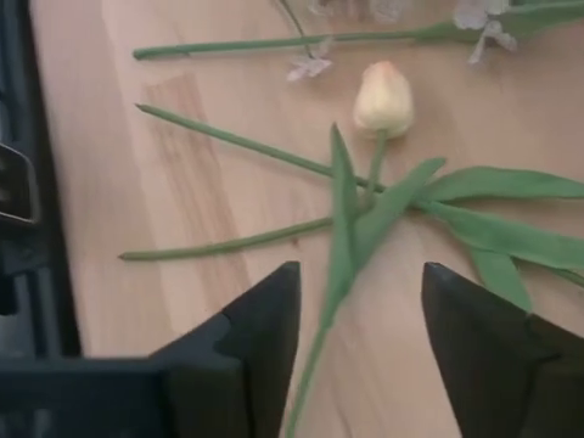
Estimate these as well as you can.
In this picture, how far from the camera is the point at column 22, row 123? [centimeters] 25.0 cm
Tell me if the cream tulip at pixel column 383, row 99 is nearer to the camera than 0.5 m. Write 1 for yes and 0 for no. 1
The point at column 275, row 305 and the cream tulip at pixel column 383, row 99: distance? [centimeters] 15.6 cm
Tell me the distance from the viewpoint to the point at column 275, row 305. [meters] 0.079 m
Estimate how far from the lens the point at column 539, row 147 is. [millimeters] 216 mm
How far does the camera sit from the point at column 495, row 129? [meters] 0.222 m
